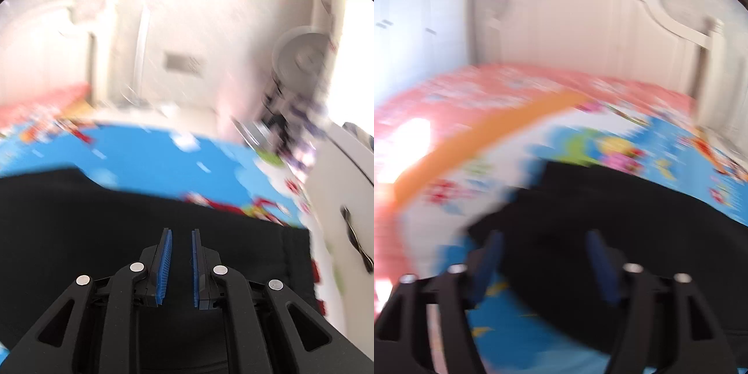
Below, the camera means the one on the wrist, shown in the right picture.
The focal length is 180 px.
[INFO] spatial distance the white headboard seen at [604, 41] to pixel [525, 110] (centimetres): 66.6
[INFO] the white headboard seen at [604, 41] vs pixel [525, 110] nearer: pixel [525, 110]
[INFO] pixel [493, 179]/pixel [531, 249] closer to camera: pixel [531, 249]
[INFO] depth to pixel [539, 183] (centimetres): 20.0
